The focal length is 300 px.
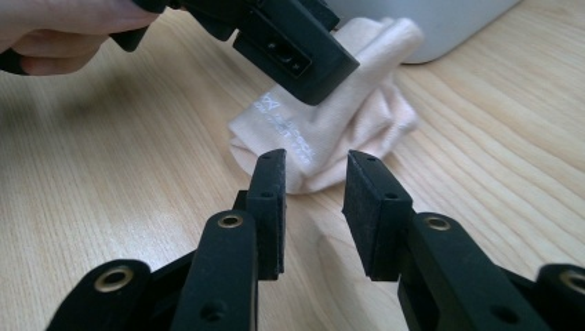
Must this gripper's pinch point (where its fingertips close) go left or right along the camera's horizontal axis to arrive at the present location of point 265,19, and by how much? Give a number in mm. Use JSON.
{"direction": "left", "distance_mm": 17}

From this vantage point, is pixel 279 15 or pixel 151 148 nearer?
pixel 279 15

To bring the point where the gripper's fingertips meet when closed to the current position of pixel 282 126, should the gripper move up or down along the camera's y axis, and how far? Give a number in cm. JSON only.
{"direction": "up", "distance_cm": 2.3}

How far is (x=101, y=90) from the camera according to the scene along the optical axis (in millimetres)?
178

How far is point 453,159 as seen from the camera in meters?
0.141

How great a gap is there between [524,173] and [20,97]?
27.6 centimetres

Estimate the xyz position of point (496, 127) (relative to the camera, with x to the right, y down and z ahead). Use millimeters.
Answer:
(102, -19, 150)

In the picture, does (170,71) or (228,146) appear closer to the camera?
(228,146)

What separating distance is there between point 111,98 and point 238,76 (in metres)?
0.075

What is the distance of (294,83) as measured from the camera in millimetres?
110

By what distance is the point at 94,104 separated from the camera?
172mm

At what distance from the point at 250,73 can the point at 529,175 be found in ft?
0.497

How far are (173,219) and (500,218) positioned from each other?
14.0 cm

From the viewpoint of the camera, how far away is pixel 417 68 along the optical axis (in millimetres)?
174

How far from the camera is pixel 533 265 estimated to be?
0.115 metres

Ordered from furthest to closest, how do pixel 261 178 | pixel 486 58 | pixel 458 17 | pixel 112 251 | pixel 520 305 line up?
pixel 486 58 → pixel 458 17 → pixel 112 251 → pixel 261 178 → pixel 520 305

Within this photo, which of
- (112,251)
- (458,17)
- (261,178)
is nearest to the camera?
(261,178)

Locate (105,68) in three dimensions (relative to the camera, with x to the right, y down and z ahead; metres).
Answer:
(-0.118, -0.061, 0.188)

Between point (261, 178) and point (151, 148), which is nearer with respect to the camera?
point (261, 178)

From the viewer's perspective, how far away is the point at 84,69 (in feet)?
0.616

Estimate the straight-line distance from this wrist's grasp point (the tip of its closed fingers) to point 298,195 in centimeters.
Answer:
2.4

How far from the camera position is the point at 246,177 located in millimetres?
142

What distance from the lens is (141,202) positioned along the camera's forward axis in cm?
13.8

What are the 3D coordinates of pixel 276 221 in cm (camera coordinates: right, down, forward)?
(-0.4, 1.4, 7.2)

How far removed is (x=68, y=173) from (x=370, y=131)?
14.7 cm

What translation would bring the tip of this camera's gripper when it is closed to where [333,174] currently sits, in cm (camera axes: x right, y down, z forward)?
(0.9, -0.3, 1.7)
